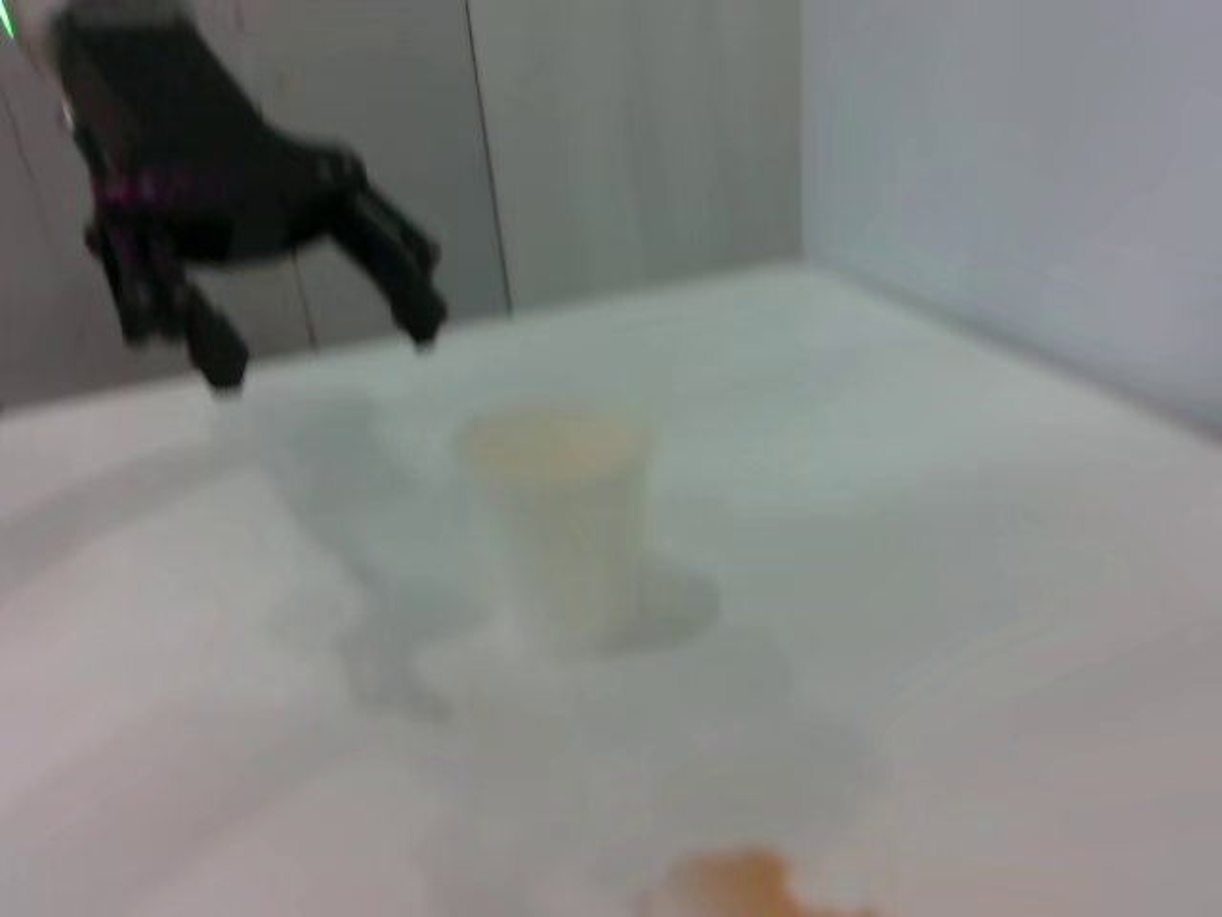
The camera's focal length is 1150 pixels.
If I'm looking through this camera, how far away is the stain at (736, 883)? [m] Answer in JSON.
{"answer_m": 0.338}
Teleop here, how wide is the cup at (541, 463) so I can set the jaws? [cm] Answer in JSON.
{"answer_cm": 6.0}
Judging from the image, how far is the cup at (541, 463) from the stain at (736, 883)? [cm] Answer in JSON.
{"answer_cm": 17.5}
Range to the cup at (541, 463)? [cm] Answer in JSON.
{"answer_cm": 44.5}
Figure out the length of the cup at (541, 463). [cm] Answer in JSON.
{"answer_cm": 9.5}
